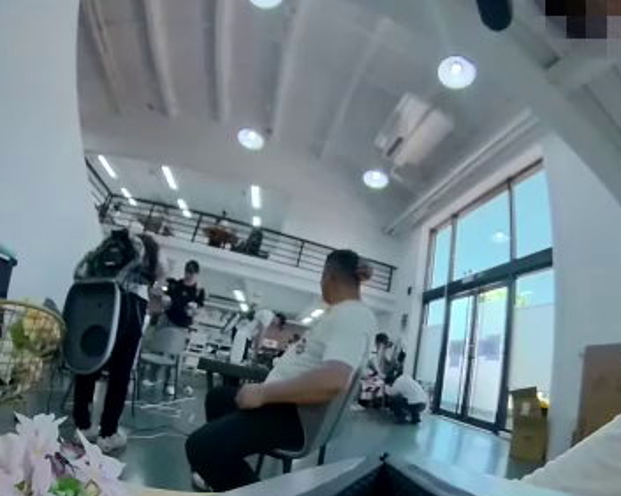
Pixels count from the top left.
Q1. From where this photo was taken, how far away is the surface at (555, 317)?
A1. 215.7 centimetres.

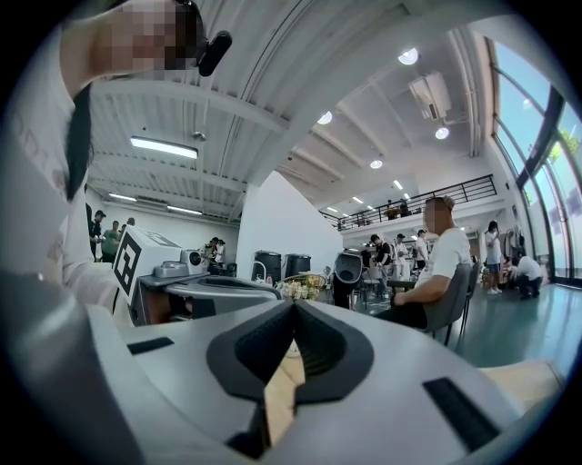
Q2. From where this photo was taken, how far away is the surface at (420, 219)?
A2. 350.6 centimetres.

